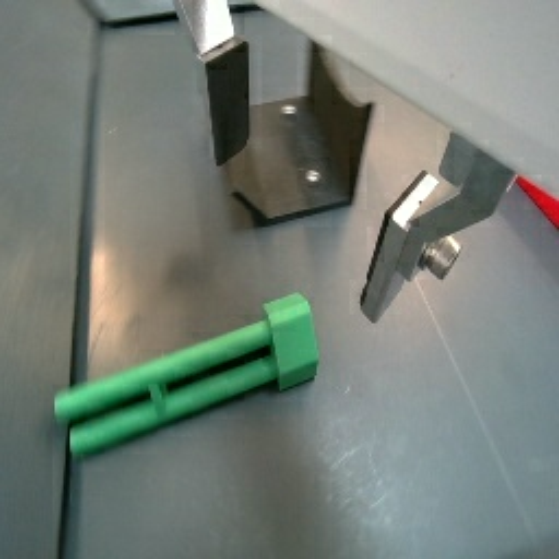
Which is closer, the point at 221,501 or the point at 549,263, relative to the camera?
the point at 221,501

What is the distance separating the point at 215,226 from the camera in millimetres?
285

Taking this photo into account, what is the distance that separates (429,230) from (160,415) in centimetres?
16.9

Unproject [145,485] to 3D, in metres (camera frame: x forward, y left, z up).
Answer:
(0.196, 0.074, -0.088)

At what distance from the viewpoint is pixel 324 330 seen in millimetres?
243

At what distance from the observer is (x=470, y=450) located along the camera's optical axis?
208mm

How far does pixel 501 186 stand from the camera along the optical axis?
82 millimetres

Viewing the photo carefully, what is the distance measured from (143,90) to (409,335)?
12.90 inches

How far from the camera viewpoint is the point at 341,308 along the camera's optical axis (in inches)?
9.90

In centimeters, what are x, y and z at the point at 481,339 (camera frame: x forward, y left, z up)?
(24.2, -14.9, -3.1)

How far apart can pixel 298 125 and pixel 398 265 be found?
0.248m

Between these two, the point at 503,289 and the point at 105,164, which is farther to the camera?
the point at 105,164

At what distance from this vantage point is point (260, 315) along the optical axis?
24.8 cm

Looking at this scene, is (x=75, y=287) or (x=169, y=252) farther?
(x=169, y=252)

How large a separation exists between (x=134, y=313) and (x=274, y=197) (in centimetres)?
13.1

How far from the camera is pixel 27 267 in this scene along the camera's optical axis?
0.734 feet

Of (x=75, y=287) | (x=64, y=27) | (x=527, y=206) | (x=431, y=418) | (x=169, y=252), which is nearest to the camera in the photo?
(x=431, y=418)

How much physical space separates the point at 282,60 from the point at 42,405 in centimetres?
35.6

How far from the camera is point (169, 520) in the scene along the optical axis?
0.188m

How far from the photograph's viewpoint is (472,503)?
19.5cm

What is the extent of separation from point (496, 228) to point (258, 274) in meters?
0.206

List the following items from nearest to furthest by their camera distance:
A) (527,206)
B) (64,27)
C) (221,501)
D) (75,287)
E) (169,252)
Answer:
1. (221,501)
2. (75,287)
3. (169,252)
4. (527,206)
5. (64,27)

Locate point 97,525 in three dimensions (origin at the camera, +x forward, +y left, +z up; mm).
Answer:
(186, 97, -101)
